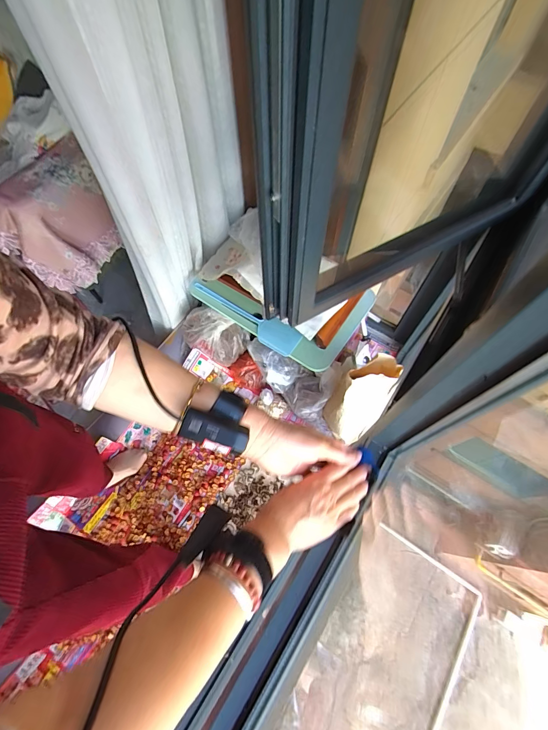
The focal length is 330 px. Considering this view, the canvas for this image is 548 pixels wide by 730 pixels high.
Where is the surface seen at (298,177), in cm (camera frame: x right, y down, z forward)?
(2.6, -19.8, 34.5)

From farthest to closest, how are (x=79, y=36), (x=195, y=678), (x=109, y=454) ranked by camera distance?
1. (x=109, y=454)
2. (x=79, y=36)
3. (x=195, y=678)

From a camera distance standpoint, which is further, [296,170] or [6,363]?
[296,170]

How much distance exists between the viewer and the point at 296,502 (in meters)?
0.391

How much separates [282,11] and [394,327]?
1232 mm

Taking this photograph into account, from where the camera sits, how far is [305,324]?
103.3cm

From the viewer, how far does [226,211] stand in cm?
123.6

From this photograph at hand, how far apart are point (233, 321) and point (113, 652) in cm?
99.5

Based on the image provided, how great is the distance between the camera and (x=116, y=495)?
1131mm

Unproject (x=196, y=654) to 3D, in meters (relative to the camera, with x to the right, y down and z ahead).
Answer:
(-0.062, 0.232, 0.262)

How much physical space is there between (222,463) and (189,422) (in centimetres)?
88.8

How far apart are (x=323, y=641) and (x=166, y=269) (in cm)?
127.1

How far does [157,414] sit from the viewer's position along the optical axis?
357 millimetres

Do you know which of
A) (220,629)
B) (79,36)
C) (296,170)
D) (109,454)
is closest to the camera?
(220,629)

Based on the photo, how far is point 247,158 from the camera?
1.159m

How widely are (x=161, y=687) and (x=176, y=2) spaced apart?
3.792ft

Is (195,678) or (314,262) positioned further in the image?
(314,262)

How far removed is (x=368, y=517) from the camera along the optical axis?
42.8 cm

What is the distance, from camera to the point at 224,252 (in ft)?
3.803

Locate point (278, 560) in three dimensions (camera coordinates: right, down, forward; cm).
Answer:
(0.5, 21.2, 35.5)

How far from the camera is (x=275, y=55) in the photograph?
0.279 meters

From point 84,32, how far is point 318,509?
95.2cm
